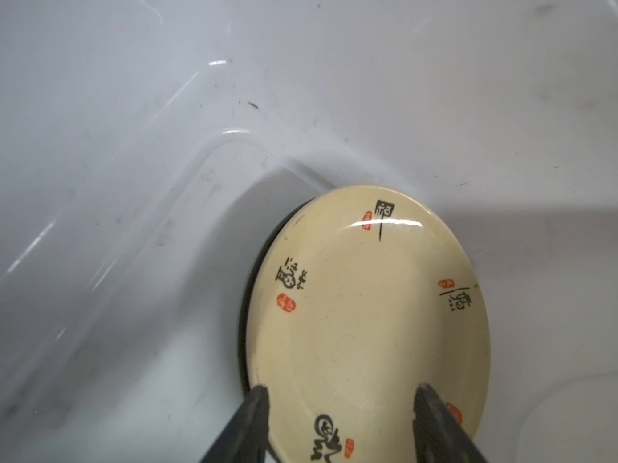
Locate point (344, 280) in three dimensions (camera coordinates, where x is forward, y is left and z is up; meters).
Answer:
(0.173, -0.021, -0.026)

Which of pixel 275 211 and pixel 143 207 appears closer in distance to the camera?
pixel 143 207

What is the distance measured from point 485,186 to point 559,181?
40 mm

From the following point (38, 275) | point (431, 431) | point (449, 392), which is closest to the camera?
point (431, 431)

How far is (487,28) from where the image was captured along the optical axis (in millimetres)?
120

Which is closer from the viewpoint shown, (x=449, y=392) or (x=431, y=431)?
(x=431, y=431)

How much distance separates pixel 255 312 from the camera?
136mm

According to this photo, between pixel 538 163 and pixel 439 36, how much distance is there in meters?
0.091

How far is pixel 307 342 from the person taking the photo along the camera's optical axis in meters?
0.155

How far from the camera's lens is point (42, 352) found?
0.124 m

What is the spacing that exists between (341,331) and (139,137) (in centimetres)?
13.4

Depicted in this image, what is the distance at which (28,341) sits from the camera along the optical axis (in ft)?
0.403

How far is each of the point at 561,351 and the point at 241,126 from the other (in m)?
0.234

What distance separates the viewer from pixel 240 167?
0.177 m

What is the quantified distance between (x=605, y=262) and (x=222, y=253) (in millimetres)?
226

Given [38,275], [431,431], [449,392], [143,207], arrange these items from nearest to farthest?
1. [431,431]
2. [38,275]
3. [143,207]
4. [449,392]

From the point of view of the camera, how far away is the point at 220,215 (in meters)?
0.166

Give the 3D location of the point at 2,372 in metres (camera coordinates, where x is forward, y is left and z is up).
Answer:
(0.119, 0.107, -0.046)

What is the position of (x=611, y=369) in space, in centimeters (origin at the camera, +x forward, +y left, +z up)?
(14.7, -16.5, -7.1)

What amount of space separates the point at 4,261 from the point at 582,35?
9.19 inches

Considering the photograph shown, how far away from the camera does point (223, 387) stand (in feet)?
0.487

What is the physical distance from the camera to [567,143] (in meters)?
0.143

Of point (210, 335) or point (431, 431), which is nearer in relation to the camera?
point (431, 431)
